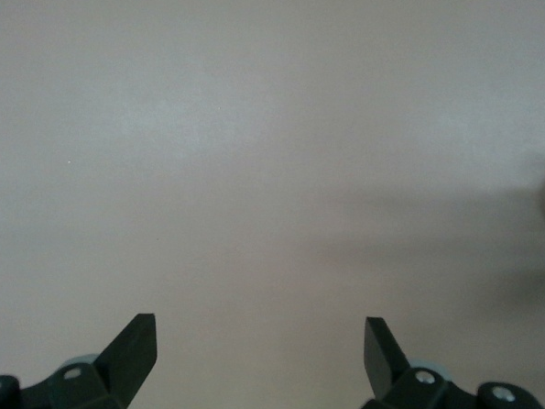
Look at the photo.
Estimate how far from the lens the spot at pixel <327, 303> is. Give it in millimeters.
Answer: 642 millimeters.
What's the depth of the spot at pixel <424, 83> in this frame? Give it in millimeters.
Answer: 584 millimeters.
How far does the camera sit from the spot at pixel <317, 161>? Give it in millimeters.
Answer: 611 millimeters.
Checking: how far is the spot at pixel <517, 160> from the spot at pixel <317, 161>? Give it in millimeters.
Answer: 343 millimeters.
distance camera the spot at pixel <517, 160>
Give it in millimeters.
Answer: 589 millimeters.
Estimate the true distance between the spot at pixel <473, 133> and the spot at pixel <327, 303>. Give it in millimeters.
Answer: 389 millimeters.
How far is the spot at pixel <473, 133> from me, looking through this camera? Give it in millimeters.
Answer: 589 millimeters.
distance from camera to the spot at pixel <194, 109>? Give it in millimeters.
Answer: 613 millimeters.
